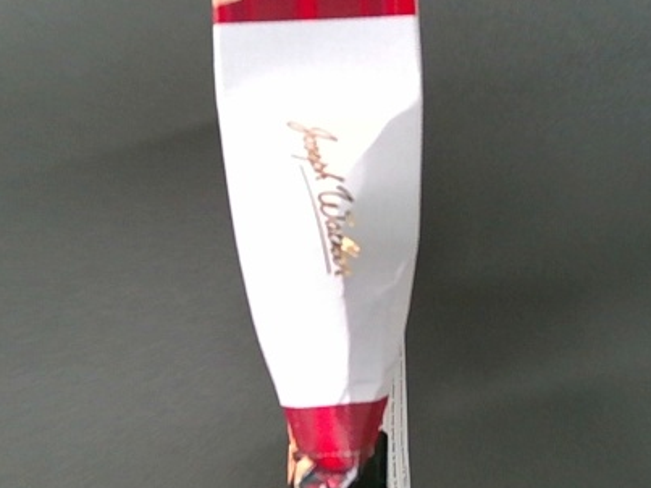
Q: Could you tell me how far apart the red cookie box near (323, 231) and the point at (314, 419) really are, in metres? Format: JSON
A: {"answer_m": 0.037}
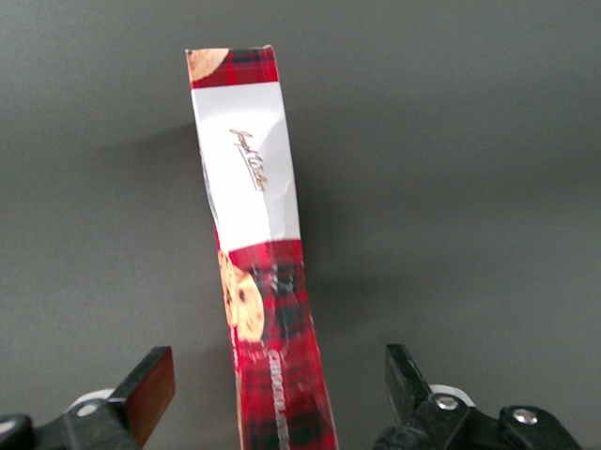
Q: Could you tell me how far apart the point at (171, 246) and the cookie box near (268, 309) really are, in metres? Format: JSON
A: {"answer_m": 0.104}
